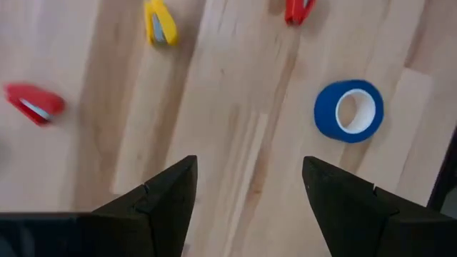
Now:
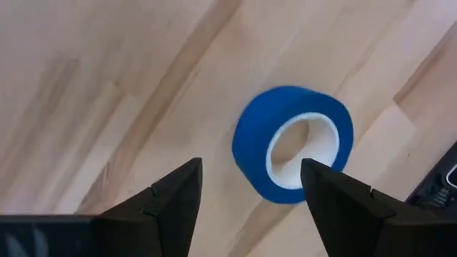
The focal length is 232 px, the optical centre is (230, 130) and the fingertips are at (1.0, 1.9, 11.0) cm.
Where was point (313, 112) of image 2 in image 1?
[353, 89]
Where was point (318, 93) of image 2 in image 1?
[352, 80]
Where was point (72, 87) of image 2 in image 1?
[239, 118]
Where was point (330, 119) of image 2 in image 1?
[363, 90]
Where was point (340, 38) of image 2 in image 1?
[352, 48]
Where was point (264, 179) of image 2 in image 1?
[340, 131]
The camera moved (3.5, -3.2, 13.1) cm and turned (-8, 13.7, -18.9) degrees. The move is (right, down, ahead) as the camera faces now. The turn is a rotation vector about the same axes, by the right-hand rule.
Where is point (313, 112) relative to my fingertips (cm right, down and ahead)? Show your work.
In image 1: (353, 89)
Lens distortion: small, but the parallax is too slight for a reliable depth
Depth ≈ 12.2 cm
Right of the camera = (x − centre x) × depth ÷ focal length = (313 − 230) × 12.2 ÷ 232 = 4.4 cm
Down from the camera = (y − centre y) × depth ÷ focal length = (112 − 130) × 12.2 ÷ 232 = -0.9 cm
Offset = (right, down, depth) − fingertips = (4.4, -0.9, 12.2) − (1.0, 1.9, 11.0) = (3.4, -2.8, 1.2) cm
If I closed now, would that point be between the fingertips? no
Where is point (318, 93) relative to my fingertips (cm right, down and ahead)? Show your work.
In image 1: (352, 80)
Lens distortion: small, but the parallax is too slight for a reliable depth
Depth ≈ 12.0 cm
Right of the camera = (x − centre x) × depth ÷ focal length = (318 − 230) × 12.0 ÷ 232 = 4.6 cm
Down from the camera = (y − centre y) × depth ÷ focal length = (93 − 130) × 12.0 ÷ 232 = -1.9 cm
Offset = (right, down, depth) − fingertips = (4.6, -1.9, 12.0) − (1.0, 1.9, 11.0) = (3.6, -3.8, 1.0) cm
If I closed now, would that point be between the fingertips? no
